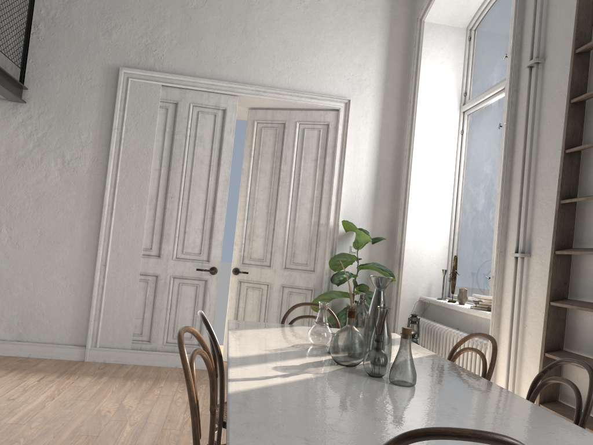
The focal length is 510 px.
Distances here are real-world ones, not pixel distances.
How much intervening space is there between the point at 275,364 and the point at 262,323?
118 centimetres

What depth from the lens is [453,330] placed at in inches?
163

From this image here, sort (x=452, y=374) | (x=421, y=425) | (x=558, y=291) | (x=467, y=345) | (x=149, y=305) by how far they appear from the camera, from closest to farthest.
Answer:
1. (x=421, y=425)
2. (x=452, y=374)
3. (x=558, y=291)
4. (x=467, y=345)
5. (x=149, y=305)

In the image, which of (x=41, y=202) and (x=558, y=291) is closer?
(x=558, y=291)

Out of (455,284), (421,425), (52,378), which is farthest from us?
(455,284)

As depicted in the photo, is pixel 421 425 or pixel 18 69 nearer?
pixel 421 425

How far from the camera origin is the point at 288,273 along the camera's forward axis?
18.0ft

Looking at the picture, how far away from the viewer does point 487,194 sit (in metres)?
4.60

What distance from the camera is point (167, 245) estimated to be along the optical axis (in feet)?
17.0

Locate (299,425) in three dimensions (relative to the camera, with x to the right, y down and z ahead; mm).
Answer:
(8, 523, 1352)

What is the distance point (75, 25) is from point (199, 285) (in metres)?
2.90

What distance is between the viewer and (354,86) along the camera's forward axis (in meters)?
5.50

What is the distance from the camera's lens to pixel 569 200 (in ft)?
8.26

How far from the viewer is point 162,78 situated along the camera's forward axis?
17.2 feet

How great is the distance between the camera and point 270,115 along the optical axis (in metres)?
5.68

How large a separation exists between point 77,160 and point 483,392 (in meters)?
4.46

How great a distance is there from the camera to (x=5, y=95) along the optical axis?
4.83 m

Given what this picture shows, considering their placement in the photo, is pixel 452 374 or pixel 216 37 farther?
pixel 216 37

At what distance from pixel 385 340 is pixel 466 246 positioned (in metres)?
2.95

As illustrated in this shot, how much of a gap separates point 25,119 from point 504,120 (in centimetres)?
449

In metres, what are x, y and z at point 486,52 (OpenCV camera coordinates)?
(1.82, -1.67, 4.91)

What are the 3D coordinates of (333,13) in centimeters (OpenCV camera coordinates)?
(40, -229, 551)

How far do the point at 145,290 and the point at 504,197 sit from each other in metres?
3.52
